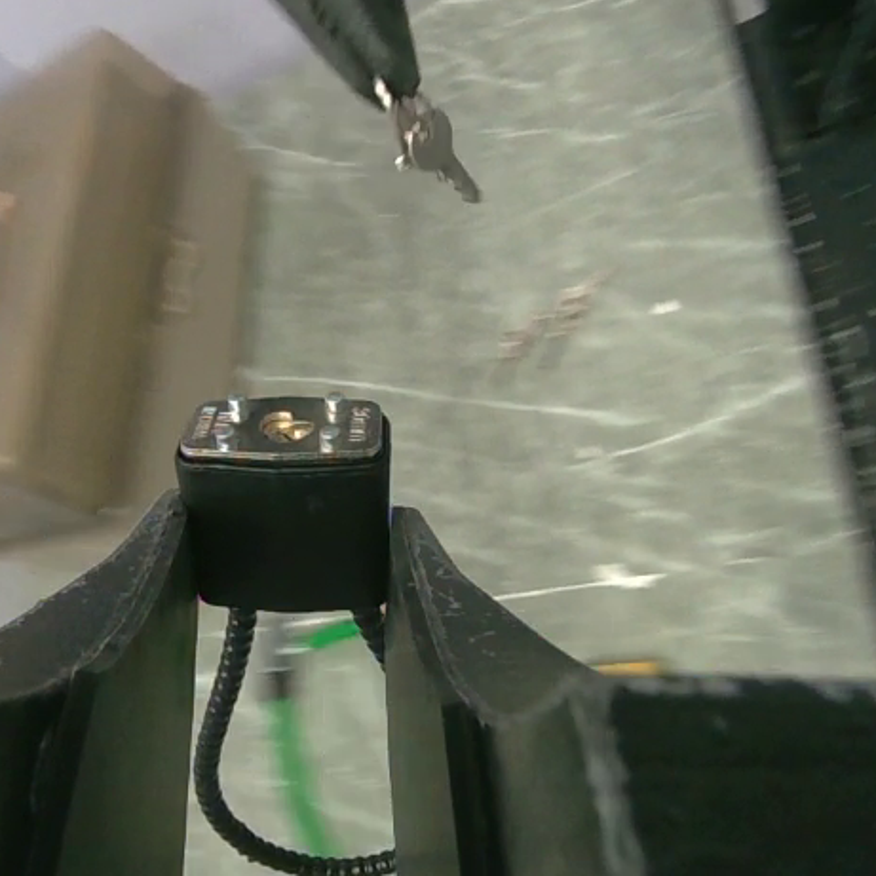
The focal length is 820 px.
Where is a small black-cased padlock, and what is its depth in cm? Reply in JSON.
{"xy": [282, 457], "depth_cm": 12.2}
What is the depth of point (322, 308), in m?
0.707
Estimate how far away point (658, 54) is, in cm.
60.3
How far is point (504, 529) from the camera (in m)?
0.535
